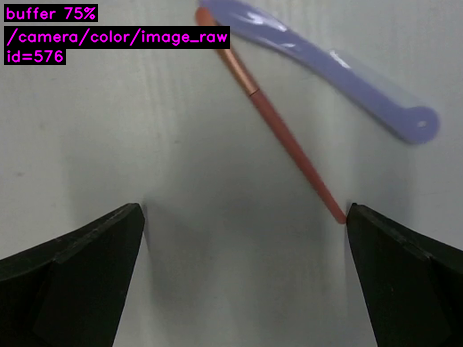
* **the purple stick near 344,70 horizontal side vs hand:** Right
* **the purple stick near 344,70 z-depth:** 5.3 inches
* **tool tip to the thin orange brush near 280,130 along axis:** 0.7 inches
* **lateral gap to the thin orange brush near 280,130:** Right by 0.6 inches
